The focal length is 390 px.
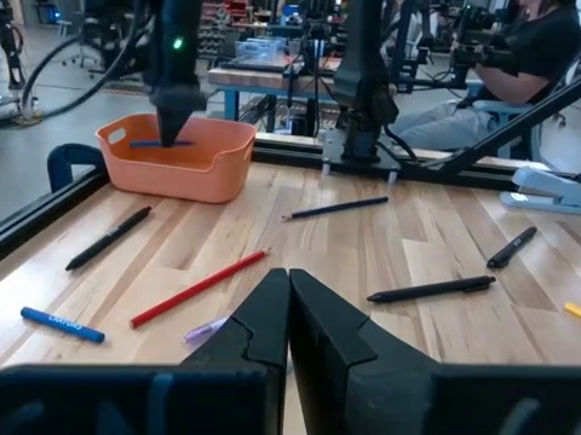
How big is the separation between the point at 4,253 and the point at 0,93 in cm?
411.1

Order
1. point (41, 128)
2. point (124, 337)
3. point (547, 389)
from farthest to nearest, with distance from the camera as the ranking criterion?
point (41, 128), point (124, 337), point (547, 389)

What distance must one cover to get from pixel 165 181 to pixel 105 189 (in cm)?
9.8

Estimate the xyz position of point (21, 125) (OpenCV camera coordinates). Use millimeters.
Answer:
(-2443, -841, 3346)

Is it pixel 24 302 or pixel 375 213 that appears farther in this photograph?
pixel 375 213

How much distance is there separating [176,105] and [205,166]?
143 mm

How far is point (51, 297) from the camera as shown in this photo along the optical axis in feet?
1.075

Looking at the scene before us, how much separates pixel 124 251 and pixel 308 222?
0.221 metres

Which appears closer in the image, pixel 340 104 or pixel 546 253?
pixel 546 253

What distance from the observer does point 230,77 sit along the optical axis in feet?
5.224

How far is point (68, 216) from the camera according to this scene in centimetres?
45.1

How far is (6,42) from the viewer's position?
338.9cm

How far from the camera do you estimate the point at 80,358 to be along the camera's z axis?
27.6 centimetres

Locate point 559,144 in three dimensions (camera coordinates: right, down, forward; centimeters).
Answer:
(222.3, -60.7, 342.9)

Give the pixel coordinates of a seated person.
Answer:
(528,54)

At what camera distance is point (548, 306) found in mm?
390

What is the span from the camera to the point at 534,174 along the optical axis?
1.949ft

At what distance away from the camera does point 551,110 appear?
59.0 cm
